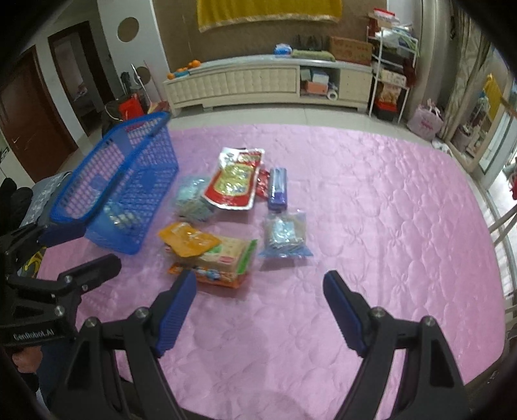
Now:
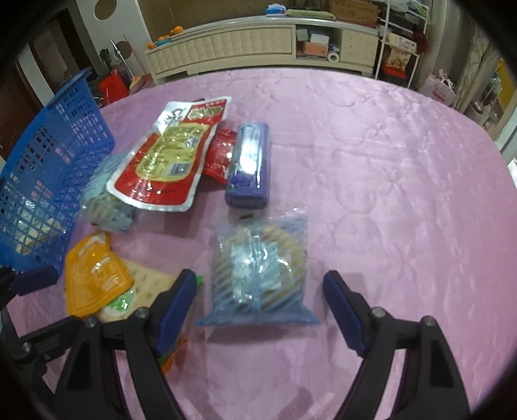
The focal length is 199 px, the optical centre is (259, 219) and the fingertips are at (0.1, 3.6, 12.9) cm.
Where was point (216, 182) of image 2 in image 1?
[261, 197]
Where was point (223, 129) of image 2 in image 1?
[261, 169]
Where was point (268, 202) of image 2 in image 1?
[287, 207]
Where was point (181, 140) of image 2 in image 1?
[237, 173]
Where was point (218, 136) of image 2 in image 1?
[259, 173]
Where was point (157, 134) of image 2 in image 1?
[221, 168]
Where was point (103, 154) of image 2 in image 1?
[172, 174]
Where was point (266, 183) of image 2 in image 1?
[287, 198]
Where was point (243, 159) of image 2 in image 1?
[275, 187]
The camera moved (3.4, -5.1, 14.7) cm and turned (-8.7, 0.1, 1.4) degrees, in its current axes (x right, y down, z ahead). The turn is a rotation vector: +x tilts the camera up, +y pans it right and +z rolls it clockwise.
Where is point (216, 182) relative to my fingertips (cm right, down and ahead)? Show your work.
Same point in image 1: (261, 197)
Lens distortion: small
With the camera's turn undone = (261, 197) rotated by (8.7, -0.1, -1.4) degrees = (260, 166)
Shift in x = 260 − 216 = 44 px
Pixels from centre = 260 − 259 = 1 px
Depth = (focal length × move right − pixels from centre × move ahead) / shift = (199 × 3.4 − 1 × 14.7) / 44 = (676.6 − 14.7) / 44 = 661.9 / 44 = 15.0 cm
Right of the camera ≈ -3.4 cm
Down from the camera ≈ -2.9 cm
From the fingertips = (right, down, depth) − fingertips = (-3.4, -2.9, 15.0) − (0.1, 3.6, 12.9) = (-3.5, -6.5, 2.1) cm
Between the fingers? no
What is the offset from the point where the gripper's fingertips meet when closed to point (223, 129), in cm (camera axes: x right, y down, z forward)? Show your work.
Same point in image 1: (261, 169)
Lens distortion: too large to triangulate
Depth by eye ≈ 17.2 cm
Right of the camera ≈ -3.4 cm
Down from the camera ≈ -8.6 cm
From the fingertips = (right, down, depth) − fingertips = (-3.4, -8.6, 17.2) − (0.1, 3.6, 12.9) = (-3.5, -12.2, 4.3) cm
Between the fingers? no
